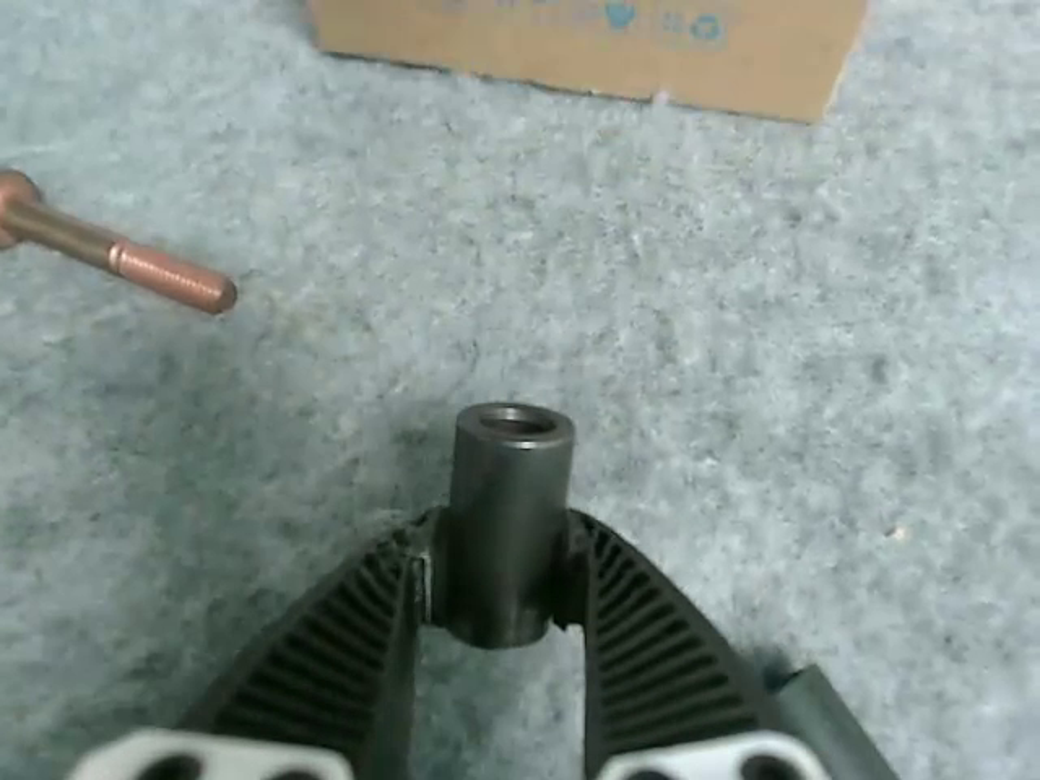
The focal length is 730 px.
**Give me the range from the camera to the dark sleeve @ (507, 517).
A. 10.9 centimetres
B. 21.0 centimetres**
A

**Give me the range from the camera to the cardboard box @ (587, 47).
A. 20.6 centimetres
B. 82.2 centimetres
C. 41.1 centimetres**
A

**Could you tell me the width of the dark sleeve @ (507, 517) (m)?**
0.018 metres

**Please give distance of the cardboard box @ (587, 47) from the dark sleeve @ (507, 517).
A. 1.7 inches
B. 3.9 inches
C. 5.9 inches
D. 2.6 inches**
C

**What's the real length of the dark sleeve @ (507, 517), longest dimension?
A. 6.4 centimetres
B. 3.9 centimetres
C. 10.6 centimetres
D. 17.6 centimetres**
B

